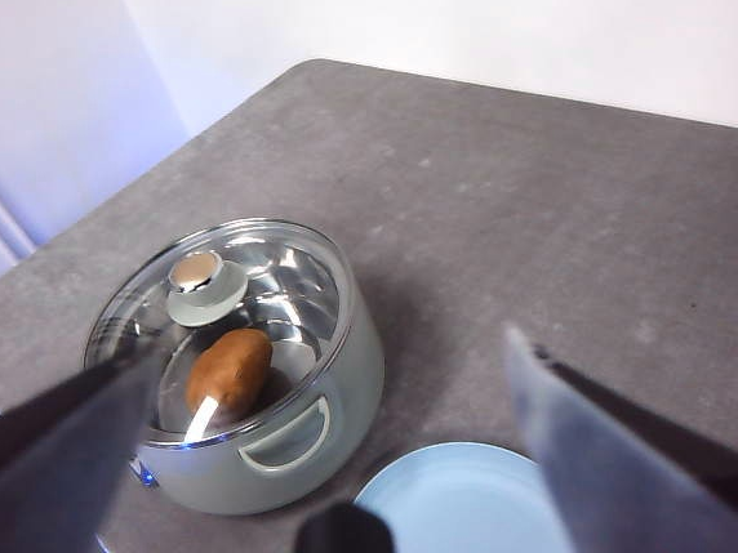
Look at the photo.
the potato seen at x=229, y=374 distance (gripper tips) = 380 mm
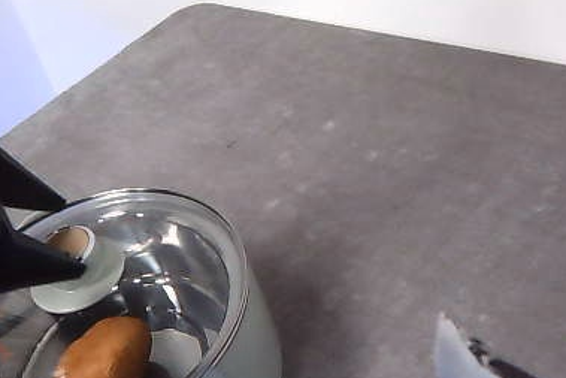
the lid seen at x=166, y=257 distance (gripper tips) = 448 mm
